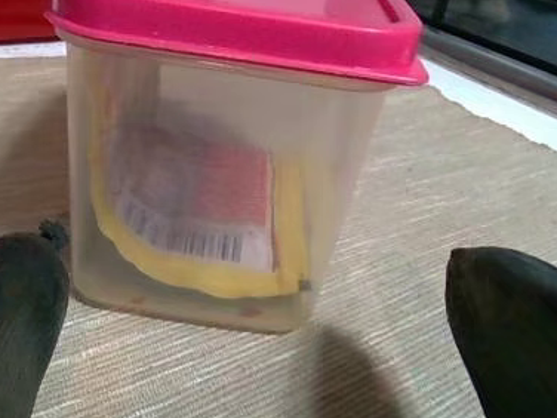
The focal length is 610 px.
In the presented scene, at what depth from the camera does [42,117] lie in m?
0.196

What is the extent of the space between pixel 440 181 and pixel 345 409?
0.111 metres

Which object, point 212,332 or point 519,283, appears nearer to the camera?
point 519,283

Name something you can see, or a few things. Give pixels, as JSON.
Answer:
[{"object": "container", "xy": [228, 128]}]

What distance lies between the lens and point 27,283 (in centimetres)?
8.1

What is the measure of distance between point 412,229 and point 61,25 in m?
0.116

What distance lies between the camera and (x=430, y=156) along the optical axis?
224mm

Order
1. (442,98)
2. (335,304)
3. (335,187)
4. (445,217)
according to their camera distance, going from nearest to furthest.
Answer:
(335,187)
(335,304)
(445,217)
(442,98)

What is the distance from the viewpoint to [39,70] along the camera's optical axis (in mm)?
231

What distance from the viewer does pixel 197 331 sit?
12.5 centimetres

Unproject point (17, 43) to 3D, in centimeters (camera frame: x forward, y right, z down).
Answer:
(25.9, -11.8, -7.5)

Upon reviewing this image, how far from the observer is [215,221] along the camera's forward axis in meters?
0.113

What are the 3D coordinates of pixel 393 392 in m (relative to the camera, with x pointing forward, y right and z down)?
(0.122, 0.022, 0.036)

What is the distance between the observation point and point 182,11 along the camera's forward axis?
0.091 metres

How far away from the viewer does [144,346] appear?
0.118 meters

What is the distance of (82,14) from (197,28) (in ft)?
0.061

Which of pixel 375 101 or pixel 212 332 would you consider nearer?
pixel 375 101

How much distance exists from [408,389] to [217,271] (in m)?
0.044
